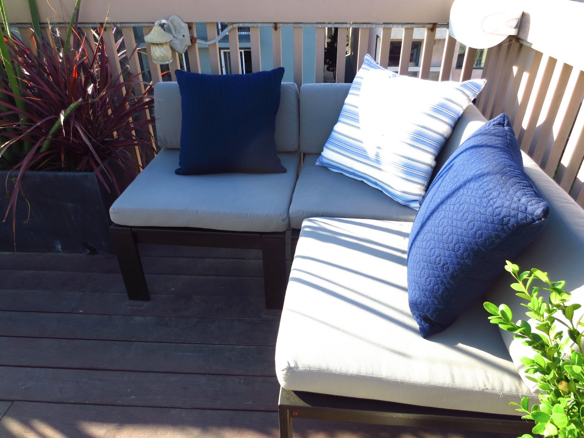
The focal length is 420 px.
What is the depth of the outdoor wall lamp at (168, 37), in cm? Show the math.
Edge pixels: (144, 40), (186, 24)
Real span ≈ 23.7 cm
Span in pixels = √((186 - 144)² + (40 - 24)²) = 45 px
Distance = focal length × real span / span in pixels = 420 × 23.7 / 45 = 221.2 cm
